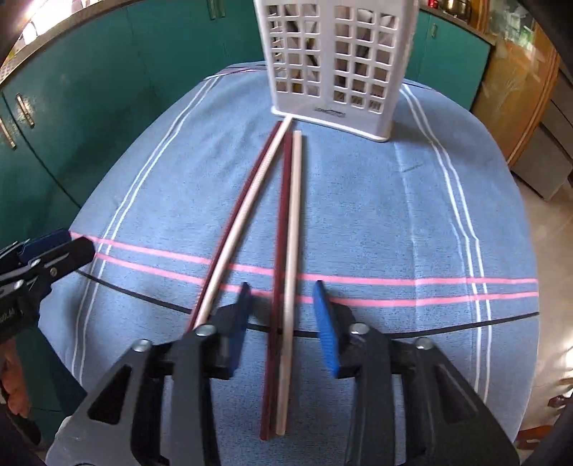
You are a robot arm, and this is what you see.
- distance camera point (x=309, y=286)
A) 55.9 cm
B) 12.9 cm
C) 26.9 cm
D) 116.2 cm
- B
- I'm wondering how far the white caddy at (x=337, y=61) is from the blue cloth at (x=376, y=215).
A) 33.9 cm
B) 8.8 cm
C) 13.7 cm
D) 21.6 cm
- C
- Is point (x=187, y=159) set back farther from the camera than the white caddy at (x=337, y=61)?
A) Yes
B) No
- A
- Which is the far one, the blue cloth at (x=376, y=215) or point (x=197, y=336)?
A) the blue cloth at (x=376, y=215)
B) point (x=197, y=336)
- A
